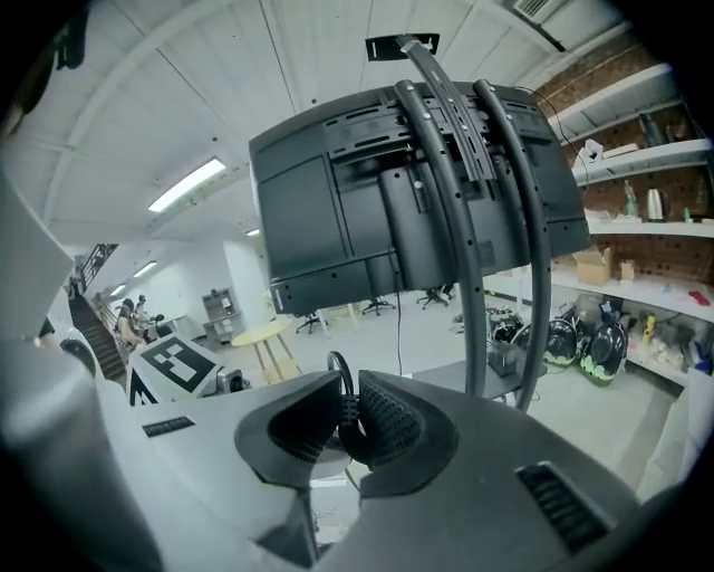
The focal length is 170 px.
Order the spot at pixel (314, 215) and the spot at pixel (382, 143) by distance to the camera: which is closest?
Should be the spot at pixel (382, 143).
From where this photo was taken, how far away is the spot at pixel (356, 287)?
Its depth is about 428 mm.
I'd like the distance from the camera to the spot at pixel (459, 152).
I'd estimate 313 mm.
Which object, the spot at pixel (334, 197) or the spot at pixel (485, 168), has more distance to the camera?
The spot at pixel (334, 197) is deeper.
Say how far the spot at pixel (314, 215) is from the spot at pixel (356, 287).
It comes to 239 mm.
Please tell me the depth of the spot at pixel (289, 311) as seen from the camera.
Roughly 487 mm.
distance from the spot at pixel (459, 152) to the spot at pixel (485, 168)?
Somewhere around 83 mm.
